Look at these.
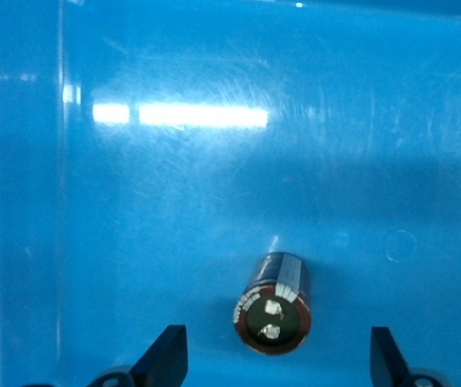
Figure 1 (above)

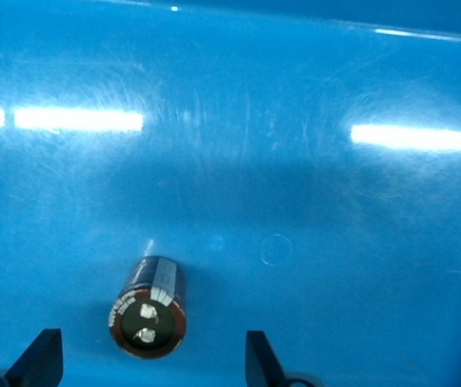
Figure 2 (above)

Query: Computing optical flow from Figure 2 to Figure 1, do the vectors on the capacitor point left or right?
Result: right
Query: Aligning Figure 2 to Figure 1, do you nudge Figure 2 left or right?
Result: right
